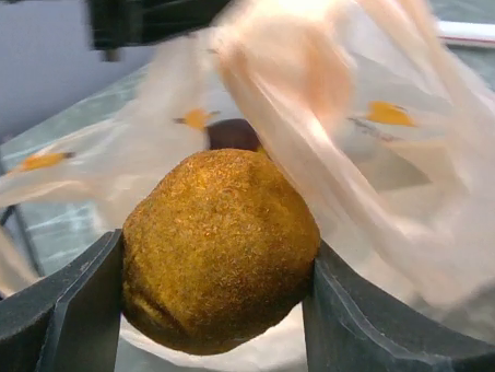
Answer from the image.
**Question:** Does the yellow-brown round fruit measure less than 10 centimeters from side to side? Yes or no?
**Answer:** yes

